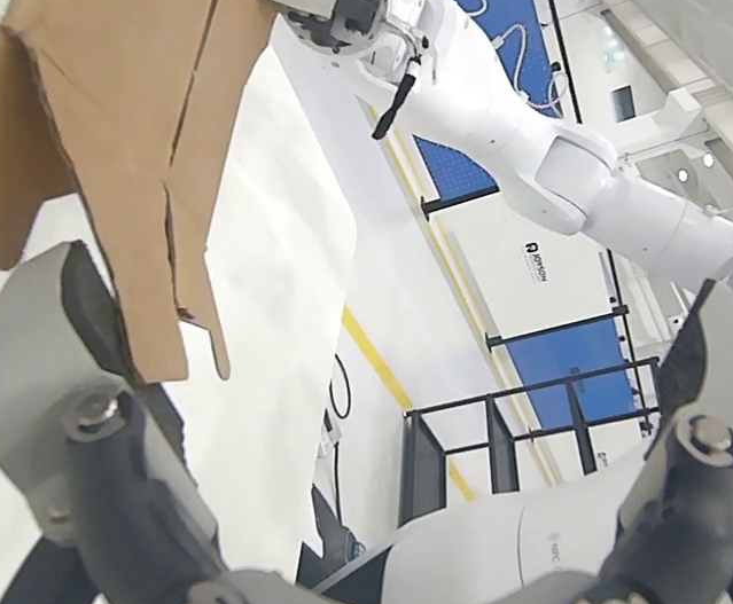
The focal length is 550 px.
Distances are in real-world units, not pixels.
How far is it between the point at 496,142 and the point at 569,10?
19.692 feet

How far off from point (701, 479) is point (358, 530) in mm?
1937

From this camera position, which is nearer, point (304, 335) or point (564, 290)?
point (304, 335)

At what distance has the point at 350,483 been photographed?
1907mm

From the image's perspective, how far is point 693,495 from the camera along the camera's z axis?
0.069 metres

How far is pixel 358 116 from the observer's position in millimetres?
3056

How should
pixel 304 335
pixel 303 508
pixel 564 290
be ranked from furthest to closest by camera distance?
pixel 564 290, pixel 304 335, pixel 303 508

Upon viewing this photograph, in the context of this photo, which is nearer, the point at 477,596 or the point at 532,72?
the point at 477,596

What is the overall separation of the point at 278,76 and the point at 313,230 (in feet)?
0.672

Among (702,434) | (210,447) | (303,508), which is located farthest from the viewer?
(303,508)

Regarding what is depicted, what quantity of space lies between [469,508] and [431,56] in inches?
19.69

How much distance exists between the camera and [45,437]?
0.087 metres

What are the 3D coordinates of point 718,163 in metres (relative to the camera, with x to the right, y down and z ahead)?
(3.529, -1.380, 5.069)

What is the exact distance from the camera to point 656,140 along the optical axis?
522.0 cm

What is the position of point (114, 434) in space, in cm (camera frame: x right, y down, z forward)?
(-3.6, 1.9, 8.2)

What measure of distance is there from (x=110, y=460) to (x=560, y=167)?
1.657 feet

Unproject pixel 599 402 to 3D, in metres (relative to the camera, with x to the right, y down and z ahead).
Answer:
(1.672, 0.731, 3.863)

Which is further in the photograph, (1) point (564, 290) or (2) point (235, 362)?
(1) point (564, 290)

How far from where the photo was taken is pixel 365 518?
1928mm

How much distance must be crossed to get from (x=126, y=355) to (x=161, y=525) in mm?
39

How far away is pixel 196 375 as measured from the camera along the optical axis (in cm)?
42.7

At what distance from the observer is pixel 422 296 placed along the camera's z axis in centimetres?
321.4

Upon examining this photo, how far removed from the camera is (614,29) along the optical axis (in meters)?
5.446
